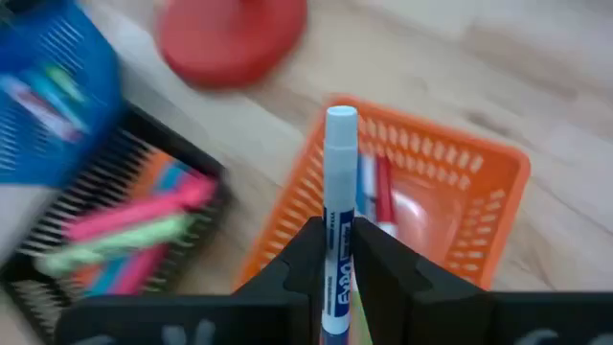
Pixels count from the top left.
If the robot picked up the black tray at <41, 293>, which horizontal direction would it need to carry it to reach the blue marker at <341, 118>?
right

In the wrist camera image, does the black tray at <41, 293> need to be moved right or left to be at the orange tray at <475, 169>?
right

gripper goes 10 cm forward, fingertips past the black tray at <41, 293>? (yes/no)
yes

